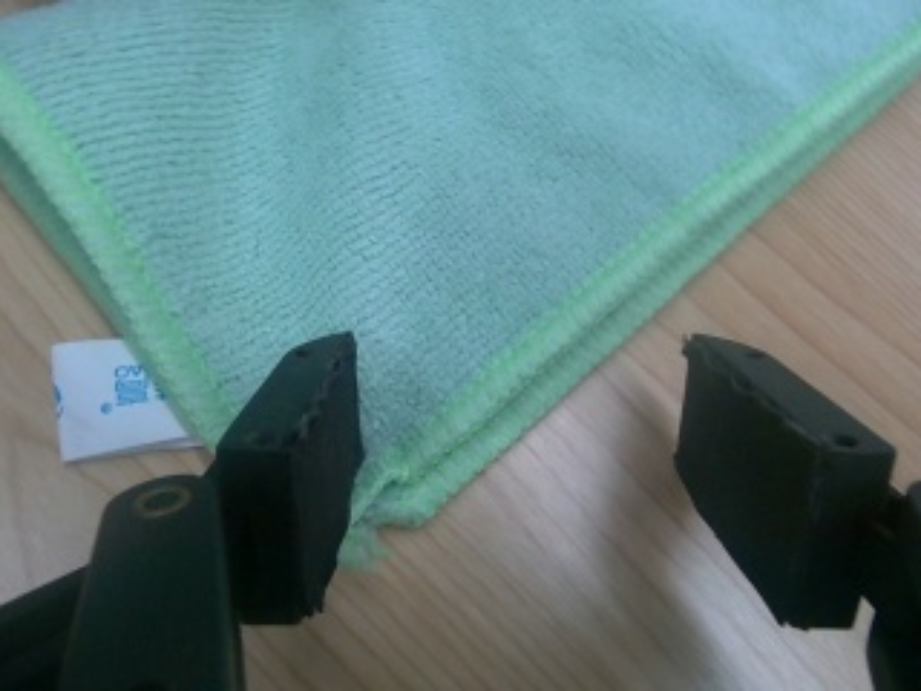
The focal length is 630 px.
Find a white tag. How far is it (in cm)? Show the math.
Pixel: (105, 398)
Edges: (116, 341), (130, 450)
Apparent span = sqrt((130 - 116)^2 + (450 - 341)^2) = 110 px
Physical span ≈ 1.9 cm
Depth = focal length * physical span / apparent span = 630 * 1.9 / 110 = 10.9 cm
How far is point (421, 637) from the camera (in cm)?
10.0
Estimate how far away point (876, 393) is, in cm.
11.8
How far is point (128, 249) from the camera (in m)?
0.10
